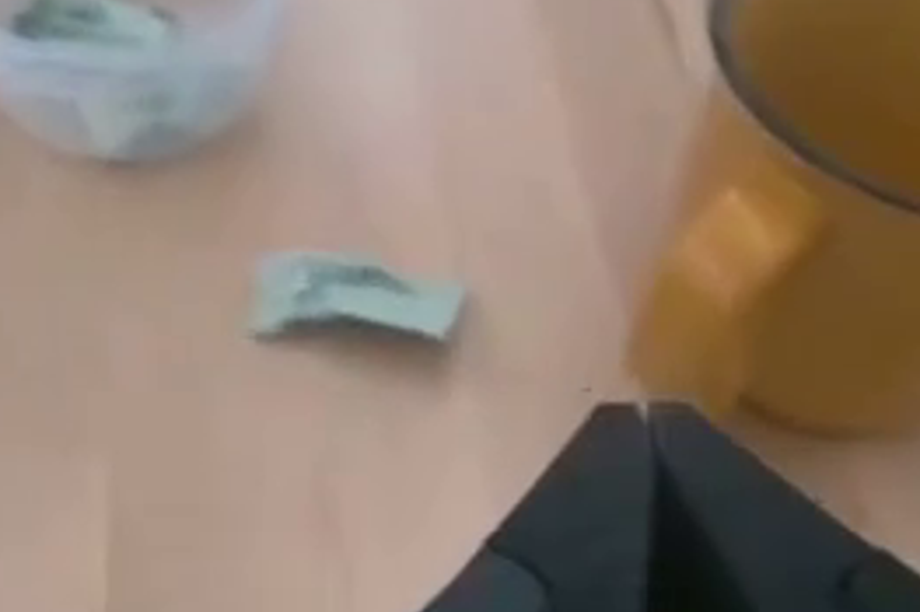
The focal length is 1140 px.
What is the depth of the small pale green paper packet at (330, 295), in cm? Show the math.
Actual span ≈ 5.6 cm
Endpoints: (257, 294), (463, 298)
Span in pixels = √((463 − 257)² + (298 − 294)²) = 206 px
Depth = focal length × actual span / span in pixels = 1140 × 5.6 / 206 = 31.0 cm
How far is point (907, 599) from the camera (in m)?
0.068
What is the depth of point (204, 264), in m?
0.321
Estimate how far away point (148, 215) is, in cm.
32.9
